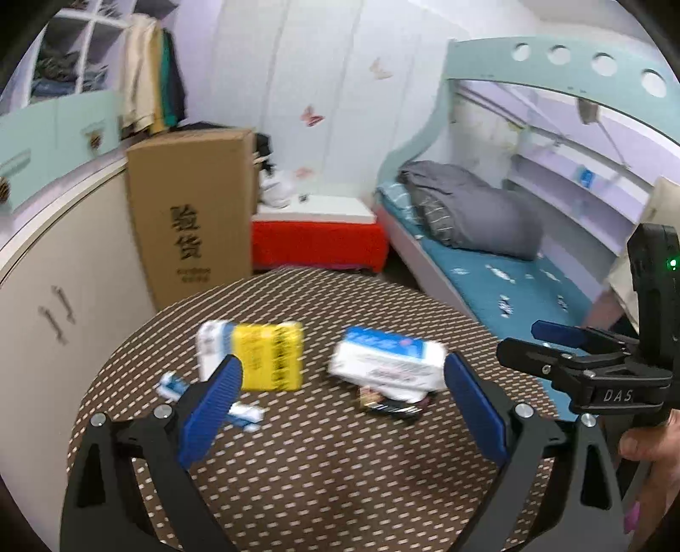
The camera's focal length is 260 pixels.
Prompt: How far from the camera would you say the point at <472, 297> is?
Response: 92.0 cm

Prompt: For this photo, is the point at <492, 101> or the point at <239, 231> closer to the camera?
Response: The point at <239, 231>

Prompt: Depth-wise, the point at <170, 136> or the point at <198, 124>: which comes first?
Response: The point at <170, 136>

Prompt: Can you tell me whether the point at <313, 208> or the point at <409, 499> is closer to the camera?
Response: The point at <409, 499>

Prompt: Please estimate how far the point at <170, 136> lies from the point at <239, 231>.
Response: 47.8 cm

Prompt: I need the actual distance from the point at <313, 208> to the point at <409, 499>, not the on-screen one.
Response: 139.5 cm

